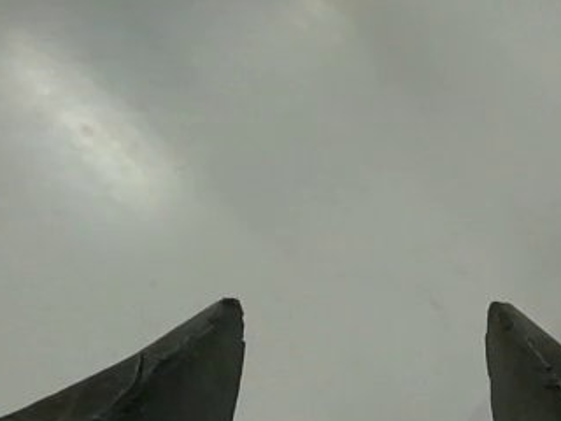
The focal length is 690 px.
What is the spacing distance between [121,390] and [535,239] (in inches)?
12.60

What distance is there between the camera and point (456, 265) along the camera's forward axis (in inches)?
14.98

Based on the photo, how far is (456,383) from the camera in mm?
386

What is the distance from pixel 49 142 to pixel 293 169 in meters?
0.14

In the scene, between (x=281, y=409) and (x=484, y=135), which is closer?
(x=484, y=135)

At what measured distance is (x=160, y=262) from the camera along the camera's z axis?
15.95 inches

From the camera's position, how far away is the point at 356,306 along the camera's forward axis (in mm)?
391

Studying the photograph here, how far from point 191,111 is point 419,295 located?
0.537 ft

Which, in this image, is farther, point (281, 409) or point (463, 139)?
point (281, 409)

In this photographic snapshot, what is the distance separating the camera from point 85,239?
41.0 centimetres

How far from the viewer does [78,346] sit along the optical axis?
0.42m

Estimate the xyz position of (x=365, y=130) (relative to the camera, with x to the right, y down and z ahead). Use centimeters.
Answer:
(4.8, -4.4, 38.2)

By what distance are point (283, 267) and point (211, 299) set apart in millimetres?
45

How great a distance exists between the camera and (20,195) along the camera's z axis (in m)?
0.41

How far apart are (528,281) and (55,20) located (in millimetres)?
300

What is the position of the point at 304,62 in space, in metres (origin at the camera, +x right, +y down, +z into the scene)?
(0.014, -0.081, 0.384)

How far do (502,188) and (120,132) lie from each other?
0.21 m

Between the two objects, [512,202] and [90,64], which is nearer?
[512,202]

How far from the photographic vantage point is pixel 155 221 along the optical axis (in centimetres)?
40.4

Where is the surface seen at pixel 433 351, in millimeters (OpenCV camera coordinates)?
(88, 81, 386)

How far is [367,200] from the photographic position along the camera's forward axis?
38.5 centimetres
